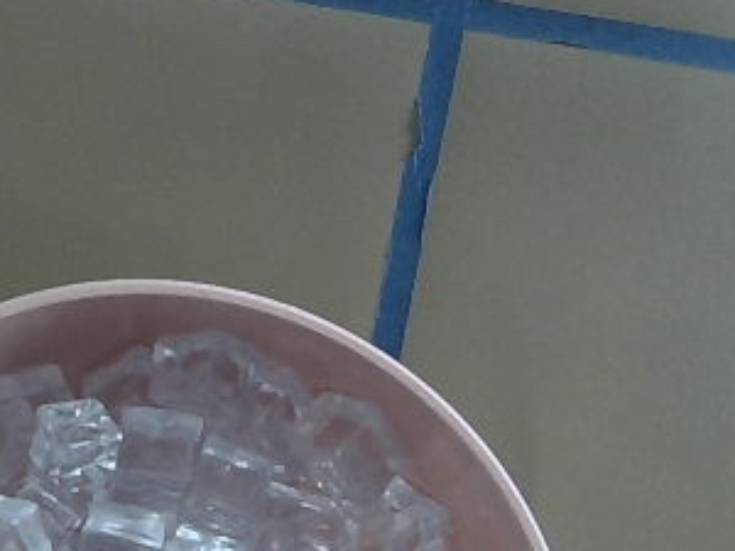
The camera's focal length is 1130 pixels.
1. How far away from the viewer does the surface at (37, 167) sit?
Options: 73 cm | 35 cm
35 cm
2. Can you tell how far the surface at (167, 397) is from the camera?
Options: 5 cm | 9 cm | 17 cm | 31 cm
31 cm
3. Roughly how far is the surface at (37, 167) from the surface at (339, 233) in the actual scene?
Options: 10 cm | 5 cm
10 cm
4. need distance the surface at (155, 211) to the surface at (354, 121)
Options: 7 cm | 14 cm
7 cm
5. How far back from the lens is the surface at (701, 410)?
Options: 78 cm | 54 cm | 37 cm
37 cm
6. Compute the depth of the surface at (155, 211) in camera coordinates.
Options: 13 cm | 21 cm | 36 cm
36 cm
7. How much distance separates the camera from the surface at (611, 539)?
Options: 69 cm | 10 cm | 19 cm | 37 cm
37 cm
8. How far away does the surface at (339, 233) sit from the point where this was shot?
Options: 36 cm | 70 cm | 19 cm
36 cm
